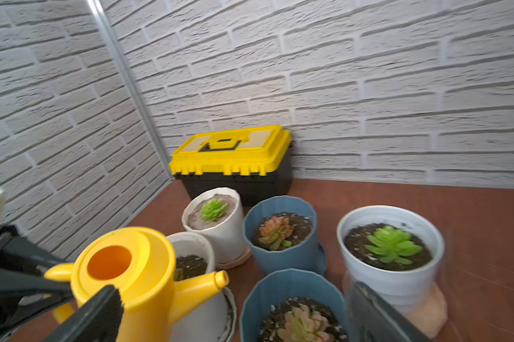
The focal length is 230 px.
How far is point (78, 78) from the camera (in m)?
0.789
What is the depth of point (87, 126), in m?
0.813
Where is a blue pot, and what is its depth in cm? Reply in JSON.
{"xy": [284, 284], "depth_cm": 35.7}
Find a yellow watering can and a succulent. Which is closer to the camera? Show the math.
Yellow watering can: pixel (129, 260), depth ≈ 21.6 cm
Succulent: pixel (305, 336), depth ≈ 28.6 cm
Comparison: 21.6 < 28.6
Closer: yellow watering can
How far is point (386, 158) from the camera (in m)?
0.632
